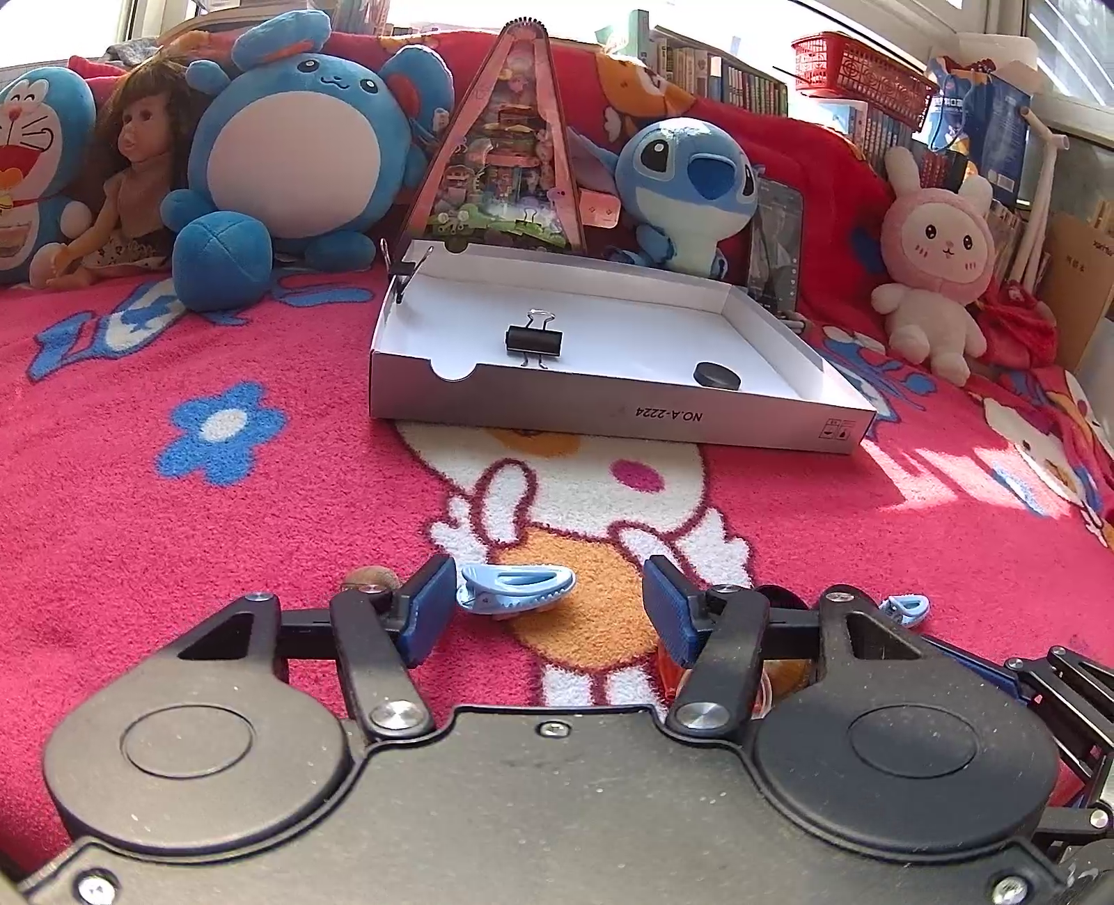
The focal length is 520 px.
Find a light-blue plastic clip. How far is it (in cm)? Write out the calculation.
Position in the image: (514, 589)
Edge pixels: (515, 614), (516, 564)
Size in the image = √((516 − 515)² + (614 − 564)²) = 50 px
Actual size ≈ 1.6 cm
Depth = focal length × actual size ÷ size in the image = 520 × 1.6 ÷ 50 = 16.6 cm
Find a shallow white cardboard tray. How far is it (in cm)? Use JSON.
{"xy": [613, 418], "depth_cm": 25.6}
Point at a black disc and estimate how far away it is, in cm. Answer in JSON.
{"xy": [718, 374], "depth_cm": 34.4}
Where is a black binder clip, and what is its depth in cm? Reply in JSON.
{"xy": [533, 342], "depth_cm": 31.4}
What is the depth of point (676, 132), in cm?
41.2
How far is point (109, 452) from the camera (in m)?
0.176
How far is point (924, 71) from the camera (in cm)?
55.8
